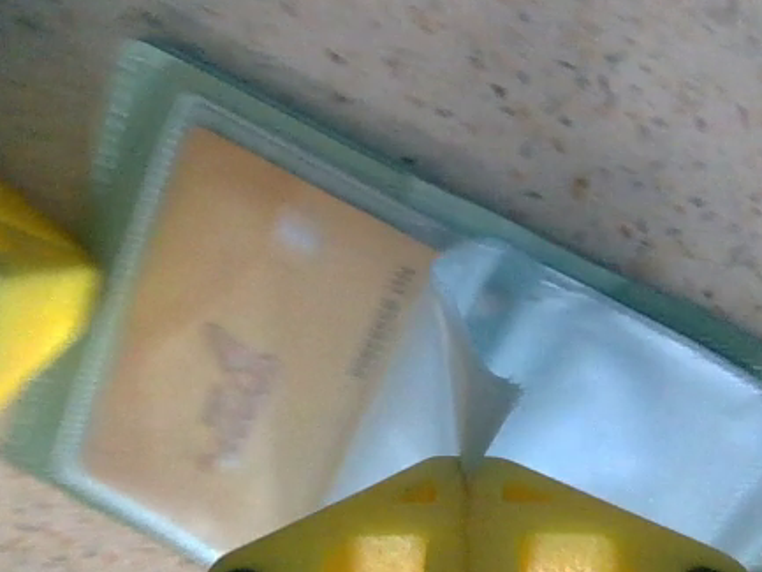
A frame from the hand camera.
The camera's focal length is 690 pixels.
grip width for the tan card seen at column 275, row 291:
5.3 centimeters.
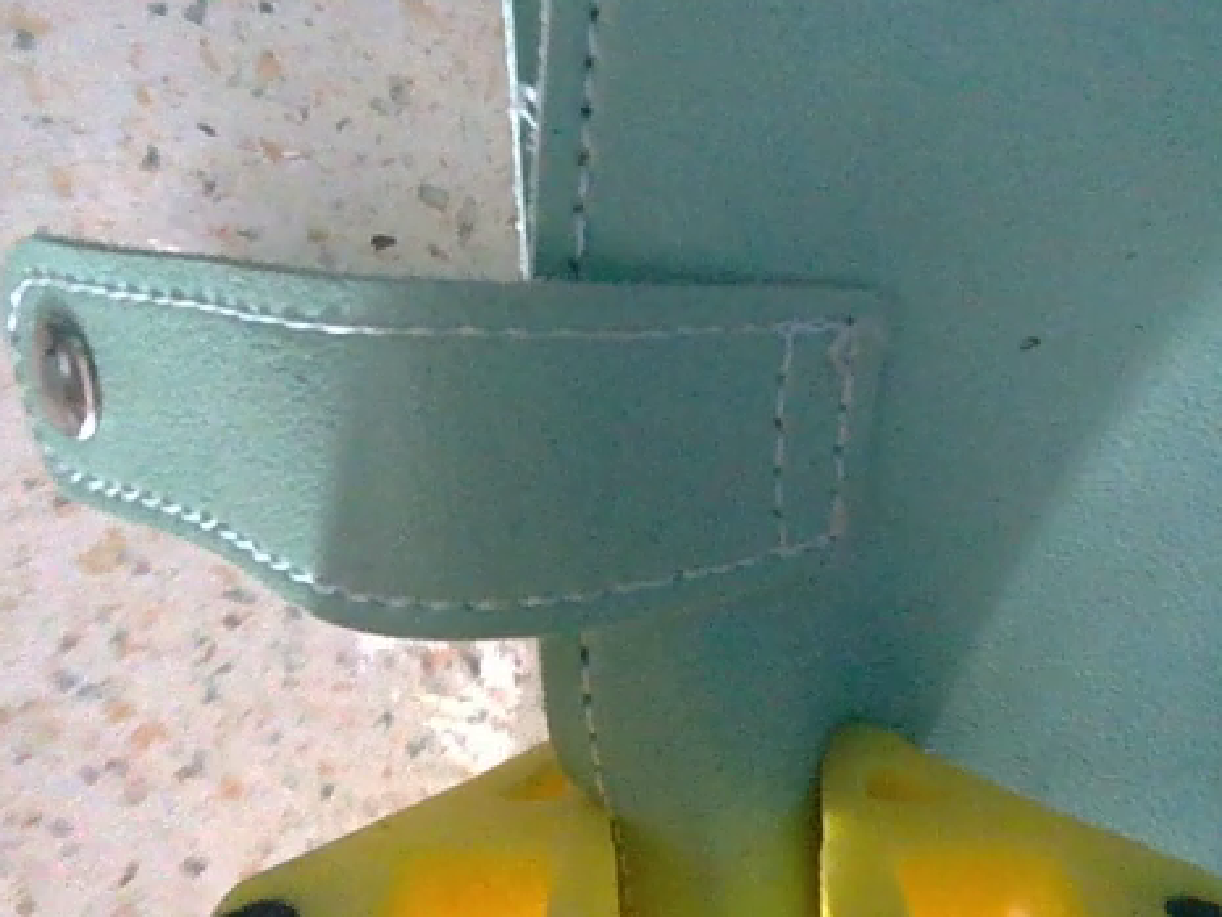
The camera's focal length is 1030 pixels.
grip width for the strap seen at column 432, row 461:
2.1 centimeters.
